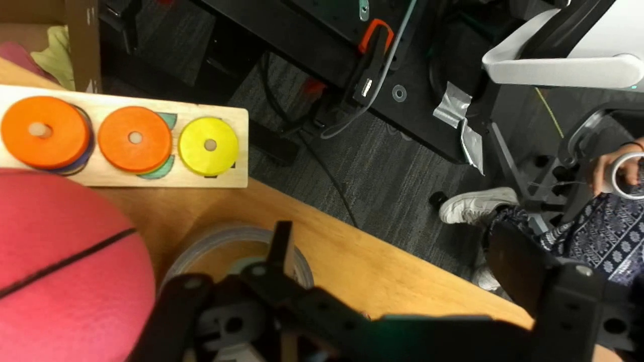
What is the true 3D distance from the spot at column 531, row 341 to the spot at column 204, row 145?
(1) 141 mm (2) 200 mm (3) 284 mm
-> 2
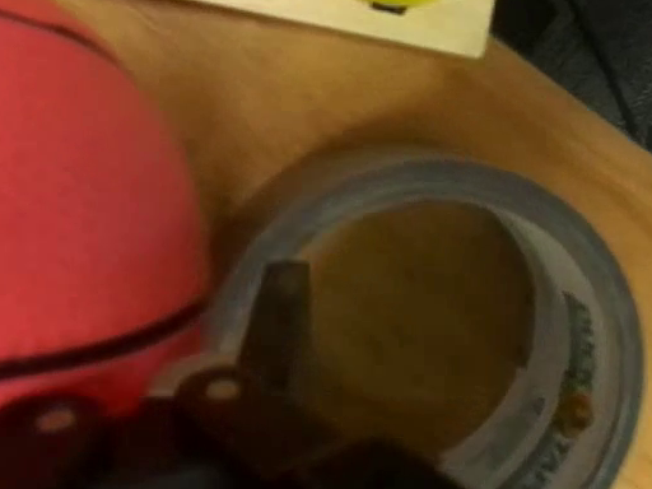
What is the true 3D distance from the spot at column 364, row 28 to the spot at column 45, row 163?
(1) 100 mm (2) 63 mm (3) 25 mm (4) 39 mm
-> 1
